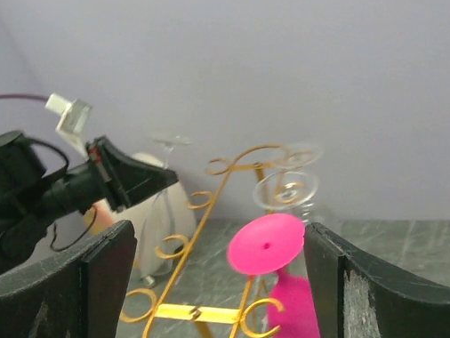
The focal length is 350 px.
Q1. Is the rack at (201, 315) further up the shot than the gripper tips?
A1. No.

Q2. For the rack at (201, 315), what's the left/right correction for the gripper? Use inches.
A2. Estimate: 0.9 in to the left.

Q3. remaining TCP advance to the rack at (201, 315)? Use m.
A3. I'd say 0.017 m.

